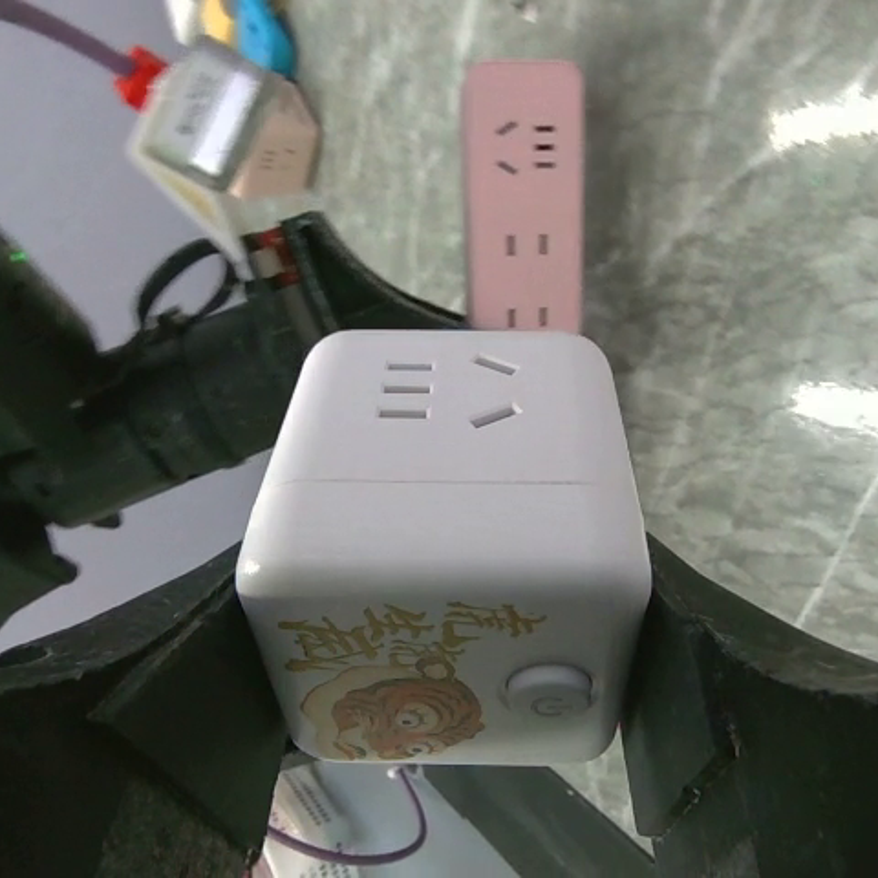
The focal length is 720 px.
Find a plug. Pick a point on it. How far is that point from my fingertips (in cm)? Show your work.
Where the fingertips would meet: pixel (455, 524), depth ~ 14.9 cm
Plug: pixel (524, 114), depth ~ 25.6 cm
Ahead = object depth - fingertip depth = 25.6 - 14.9 = 10.7 cm
Right of the fingertips ~ 2.0 cm
Down from the fingertips ~ -13.3 cm
Straight-line distance = sqrt(ahead**2 + right**2 + down**2) = sqrt(10.7**2 + 2.0**2 + (-13.3)**2) = 17.2 cm
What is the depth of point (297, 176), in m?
0.51
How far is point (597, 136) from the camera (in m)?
0.29
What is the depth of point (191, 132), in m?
0.23
